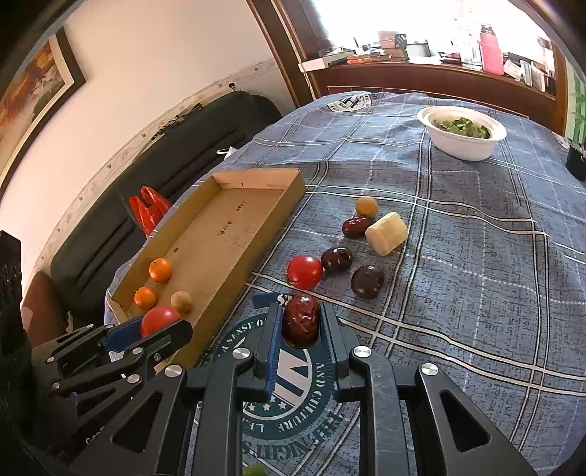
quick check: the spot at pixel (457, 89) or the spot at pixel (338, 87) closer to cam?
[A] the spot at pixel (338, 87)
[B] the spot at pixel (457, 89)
B
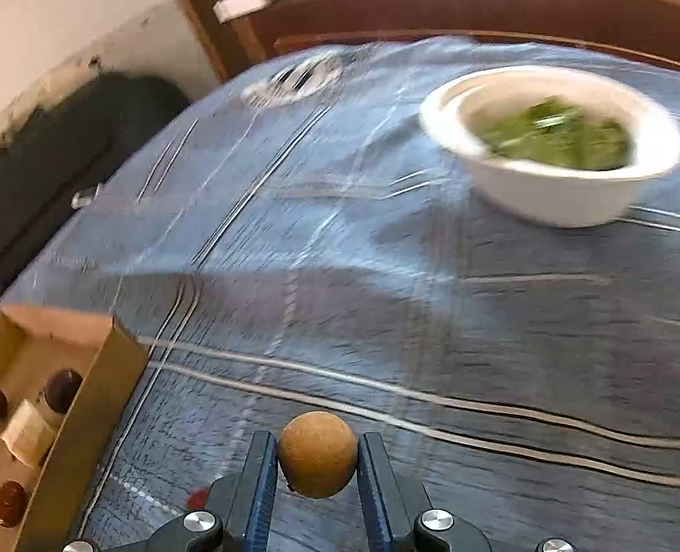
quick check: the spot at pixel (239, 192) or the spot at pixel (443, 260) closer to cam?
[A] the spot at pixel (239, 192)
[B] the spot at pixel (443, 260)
B
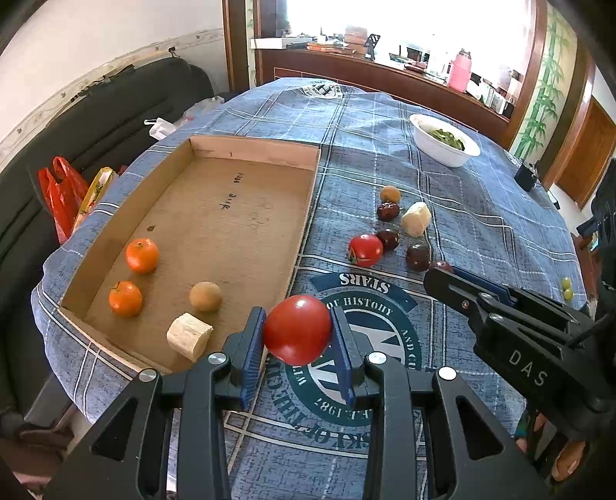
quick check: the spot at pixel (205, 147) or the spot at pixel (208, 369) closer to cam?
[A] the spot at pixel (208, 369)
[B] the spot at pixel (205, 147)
A
